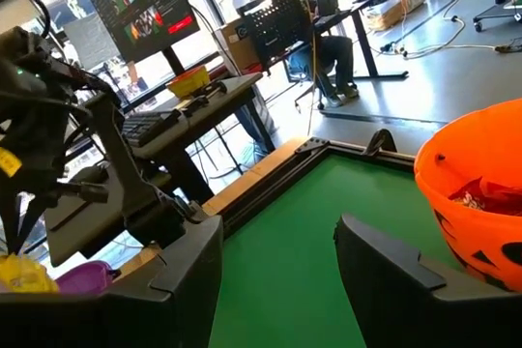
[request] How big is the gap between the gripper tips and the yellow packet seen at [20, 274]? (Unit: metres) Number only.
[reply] 0.418
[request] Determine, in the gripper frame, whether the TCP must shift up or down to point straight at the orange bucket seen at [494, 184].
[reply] down
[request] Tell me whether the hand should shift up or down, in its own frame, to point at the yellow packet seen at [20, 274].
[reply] down
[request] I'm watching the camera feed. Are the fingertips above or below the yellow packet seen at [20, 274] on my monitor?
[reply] above
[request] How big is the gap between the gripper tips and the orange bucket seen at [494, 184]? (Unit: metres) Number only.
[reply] 0.347
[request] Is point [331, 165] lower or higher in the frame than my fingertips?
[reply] higher
